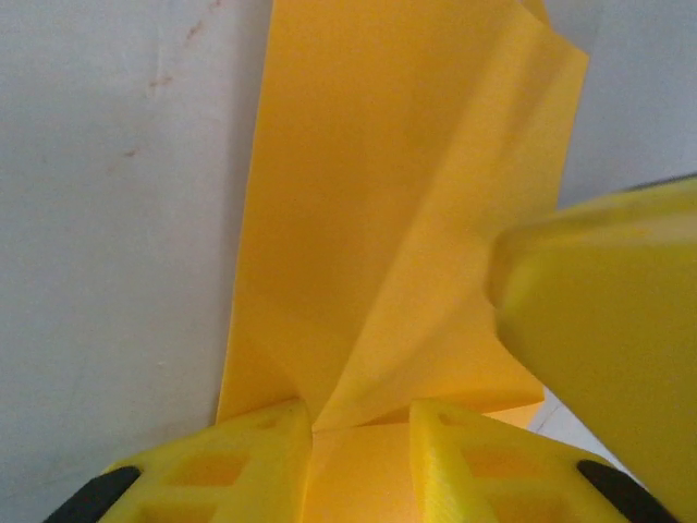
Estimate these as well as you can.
The arm's lateral step to align the jaws with the sheet at (381, 218) is 5 mm right.
Aligning the fingers with the sheet at (381, 218), as seen in the wrist camera, takes a vertical move of 39 mm up.
The distance from the camera to the sheet at (381, 218) is 95 mm.
